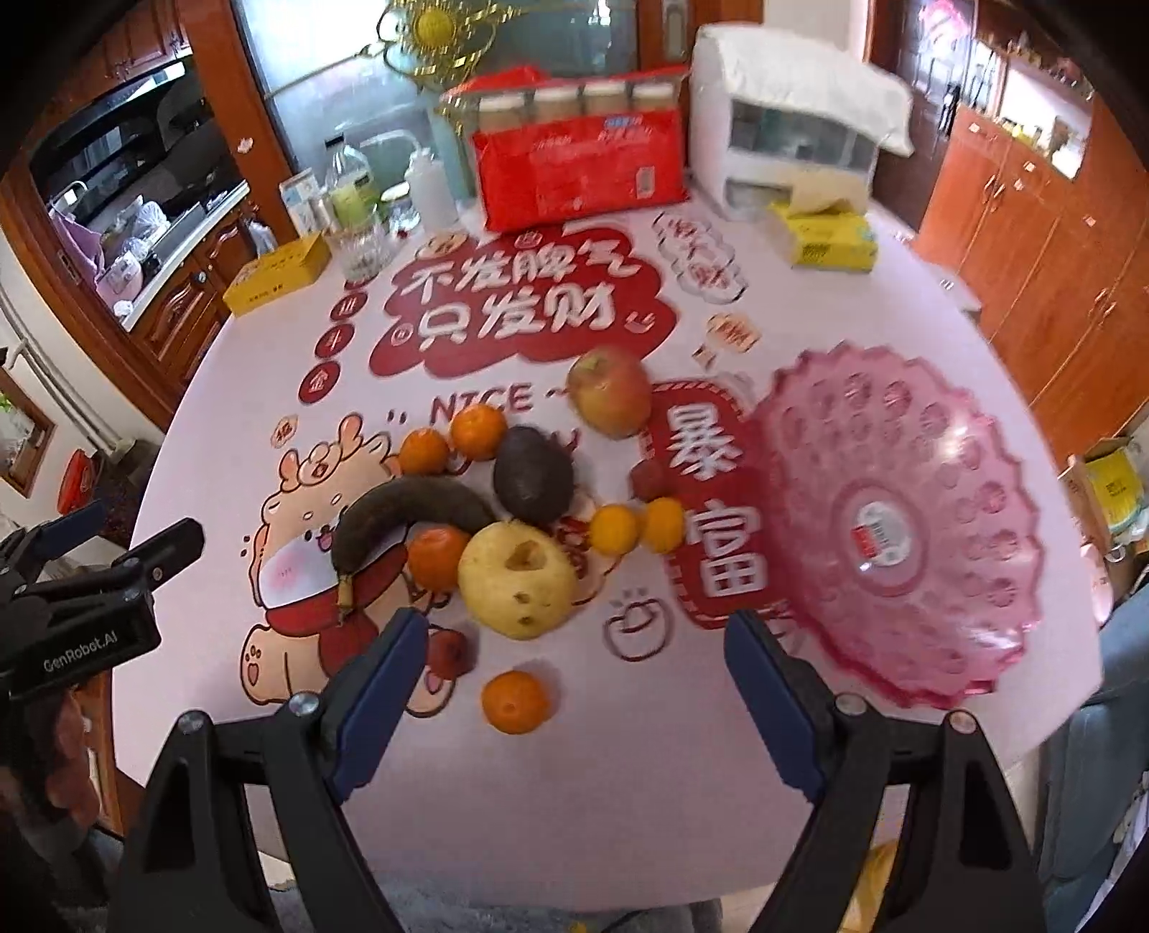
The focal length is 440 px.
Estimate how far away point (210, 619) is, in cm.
29.4
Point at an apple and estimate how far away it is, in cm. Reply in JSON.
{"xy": [611, 392], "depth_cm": 30.5}
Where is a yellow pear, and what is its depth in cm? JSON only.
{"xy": [518, 578], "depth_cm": 23.9}
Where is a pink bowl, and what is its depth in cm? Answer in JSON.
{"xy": [898, 517], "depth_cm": 28.4}
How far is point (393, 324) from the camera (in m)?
0.443
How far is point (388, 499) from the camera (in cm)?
30.4
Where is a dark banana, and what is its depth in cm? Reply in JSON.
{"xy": [410, 517], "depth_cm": 31.0}
